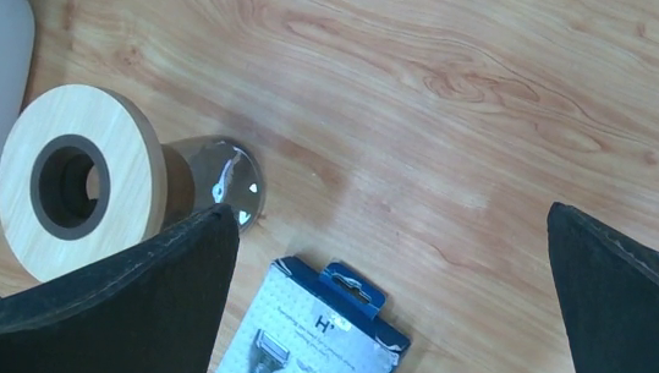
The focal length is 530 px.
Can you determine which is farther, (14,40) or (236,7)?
(14,40)

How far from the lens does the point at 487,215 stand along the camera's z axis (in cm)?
35.7

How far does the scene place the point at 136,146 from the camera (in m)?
0.30

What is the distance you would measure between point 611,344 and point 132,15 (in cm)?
49.1

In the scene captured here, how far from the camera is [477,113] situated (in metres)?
0.36

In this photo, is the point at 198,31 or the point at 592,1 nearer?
the point at 592,1

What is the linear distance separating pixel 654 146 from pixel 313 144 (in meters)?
0.24

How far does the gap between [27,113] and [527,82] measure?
317 millimetres

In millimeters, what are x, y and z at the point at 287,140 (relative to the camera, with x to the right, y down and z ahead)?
(-32, -37, 423)

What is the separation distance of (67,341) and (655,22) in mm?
357

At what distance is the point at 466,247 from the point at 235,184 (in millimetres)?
190

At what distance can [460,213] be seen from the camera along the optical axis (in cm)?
36.5

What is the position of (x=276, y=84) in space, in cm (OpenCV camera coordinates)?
(-4.1, -8.2, 42.6)

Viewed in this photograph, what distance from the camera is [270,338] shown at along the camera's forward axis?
39.8 cm

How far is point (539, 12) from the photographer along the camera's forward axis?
0.34 m

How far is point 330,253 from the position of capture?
16.14 inches

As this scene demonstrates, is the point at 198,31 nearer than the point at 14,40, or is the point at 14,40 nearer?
the point at 198,31

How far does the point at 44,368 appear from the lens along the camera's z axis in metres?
0.07

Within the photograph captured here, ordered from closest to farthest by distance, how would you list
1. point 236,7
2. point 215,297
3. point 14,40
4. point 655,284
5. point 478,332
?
point 655,284 < point 215,297 < point 478,332 < point 236,7 < point 14,40

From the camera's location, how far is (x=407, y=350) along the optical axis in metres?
0.38

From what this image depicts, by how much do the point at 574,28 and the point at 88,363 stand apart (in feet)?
1.12

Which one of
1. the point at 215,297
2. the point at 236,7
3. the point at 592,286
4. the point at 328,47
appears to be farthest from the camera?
the point at 236,7

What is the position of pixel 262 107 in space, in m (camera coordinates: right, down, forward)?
(-0.053, -0.065, 0.433)
